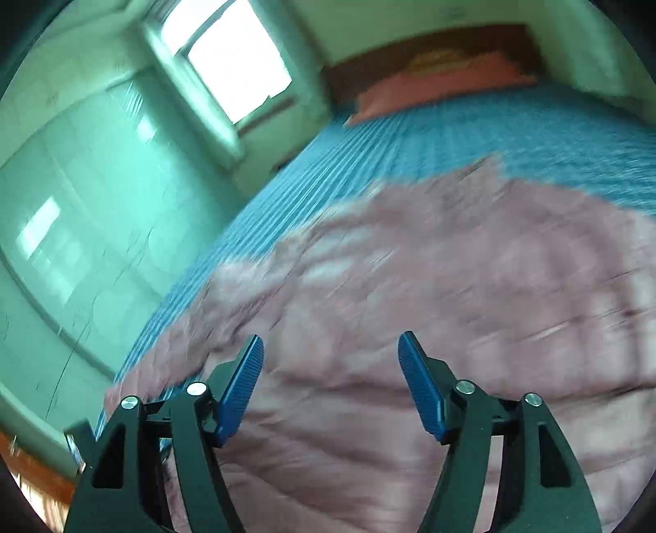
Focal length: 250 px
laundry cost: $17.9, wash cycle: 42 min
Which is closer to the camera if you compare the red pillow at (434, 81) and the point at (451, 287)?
The point at (451, 287).
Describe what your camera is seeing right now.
My open gripper is in front of a crumpled, pale pinkish cloth spread on a bed with a blue cover, with a pillow at the head and a window beyond.
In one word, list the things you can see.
Bedroom
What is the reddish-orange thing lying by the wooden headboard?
A pillow
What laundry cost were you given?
The laundry cost is $17.9.
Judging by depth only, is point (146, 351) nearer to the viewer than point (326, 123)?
Yes.
